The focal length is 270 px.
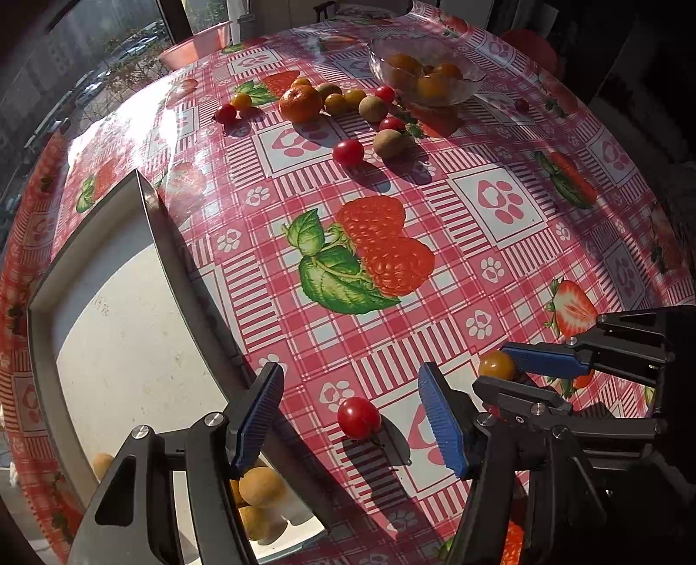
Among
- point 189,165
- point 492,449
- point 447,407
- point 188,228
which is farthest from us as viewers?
point 189,165

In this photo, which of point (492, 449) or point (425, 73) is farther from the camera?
point (425, 73)

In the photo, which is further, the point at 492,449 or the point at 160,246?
the point at 160,246

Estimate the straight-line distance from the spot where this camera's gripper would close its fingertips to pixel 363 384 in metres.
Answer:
0.022

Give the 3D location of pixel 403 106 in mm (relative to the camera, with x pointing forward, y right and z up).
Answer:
(217, 52, 192)

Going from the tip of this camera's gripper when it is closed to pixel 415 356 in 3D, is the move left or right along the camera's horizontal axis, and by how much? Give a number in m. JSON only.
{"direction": "right", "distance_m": 0.038}

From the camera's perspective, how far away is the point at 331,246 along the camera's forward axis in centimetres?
16.9

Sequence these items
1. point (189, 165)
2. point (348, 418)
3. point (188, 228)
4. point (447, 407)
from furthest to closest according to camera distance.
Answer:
point (189, 165)
point (188, 228)
point (348, 418)
point (447, 407)

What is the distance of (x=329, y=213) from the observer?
0.580ft

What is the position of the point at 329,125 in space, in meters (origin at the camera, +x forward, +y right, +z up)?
(0.206, -0.019, 0.154)

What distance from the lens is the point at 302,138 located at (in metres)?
0.201

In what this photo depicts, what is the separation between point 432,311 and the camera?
15.9 centimetres

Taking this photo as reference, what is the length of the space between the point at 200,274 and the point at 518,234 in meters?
0.236

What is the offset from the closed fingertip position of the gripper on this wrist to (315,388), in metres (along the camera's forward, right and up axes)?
(0.015, -0.020, -0.017)

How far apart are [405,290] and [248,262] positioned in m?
0.102

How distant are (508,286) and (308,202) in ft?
0.498

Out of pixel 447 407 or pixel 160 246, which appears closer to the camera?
pixel 447 407

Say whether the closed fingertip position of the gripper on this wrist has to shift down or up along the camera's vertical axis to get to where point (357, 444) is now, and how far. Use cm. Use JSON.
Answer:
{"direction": "down", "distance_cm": 4.9}

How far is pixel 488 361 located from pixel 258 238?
0.537ft

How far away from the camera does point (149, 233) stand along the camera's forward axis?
0.171m

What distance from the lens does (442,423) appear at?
0.278 feet

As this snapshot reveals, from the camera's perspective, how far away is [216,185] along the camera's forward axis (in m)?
0.187

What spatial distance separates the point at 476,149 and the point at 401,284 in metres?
0.157

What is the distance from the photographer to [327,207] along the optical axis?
17.8 cm

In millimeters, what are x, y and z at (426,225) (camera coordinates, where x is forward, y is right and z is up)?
(174, 51, 49)

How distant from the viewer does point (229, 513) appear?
0.041 m

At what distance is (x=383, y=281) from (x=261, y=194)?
0.111m
